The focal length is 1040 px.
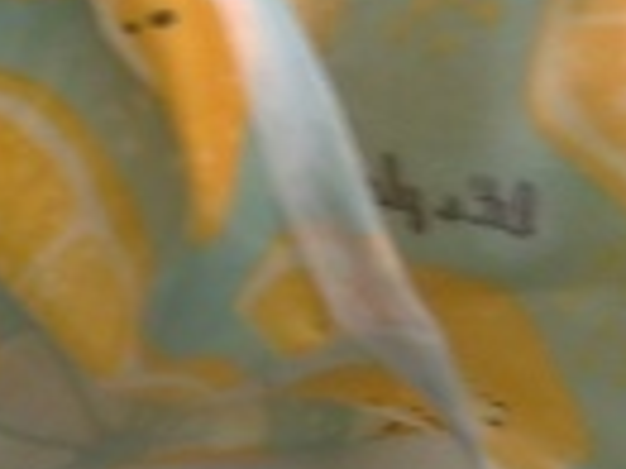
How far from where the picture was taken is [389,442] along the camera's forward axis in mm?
167

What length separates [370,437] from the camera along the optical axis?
0.540ft

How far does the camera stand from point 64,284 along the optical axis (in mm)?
96

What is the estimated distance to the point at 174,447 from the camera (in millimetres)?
140

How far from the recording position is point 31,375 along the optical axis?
0.118 metres
